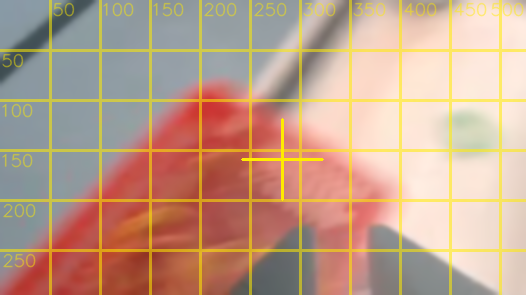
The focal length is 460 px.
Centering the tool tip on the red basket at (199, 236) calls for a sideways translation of 6.2 centimeters to the left.
